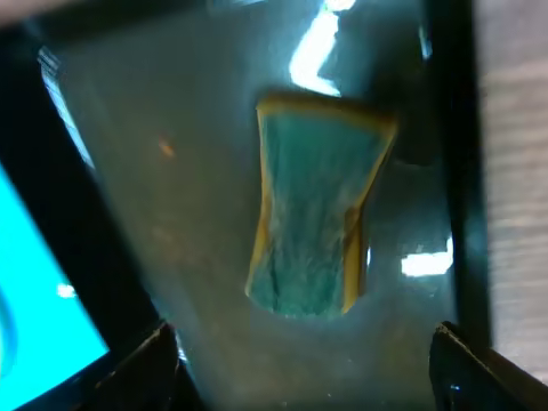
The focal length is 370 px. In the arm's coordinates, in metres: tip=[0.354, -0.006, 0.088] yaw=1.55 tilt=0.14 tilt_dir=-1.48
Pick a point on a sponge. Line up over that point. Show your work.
Sponge: at (311, 206)
Spot straight below the gripper: (325, 219)
Error right in the picture ≈ -0.005 m
Error up in the picture ≈ 0.006 m
Picture right, in the arm's axes = (cos(yaw), sin(yaw)) = (cos(1.55), sin(1.55)) = (0.021, 1.000)
Picture up, in the arm's axes = (-sin(yaw), cos(yaw)) = (-1.000, 0.021)
Move = error right × picture right + error up × picture up = -0.005 × (0.021, 1.000) + 0.006 × (-1.000, 0.021) = (-0.006, -0.005) m
Goal = tip + move = (0.354, -0.006) + (-0.006, -0.005) = (0.348, -0.011) m
Length of the move = √((-0.006)² + (-0.005)²) = 0.008 m
Already lined up (within 0.02 m)? 0.008 < 0.02, so yes
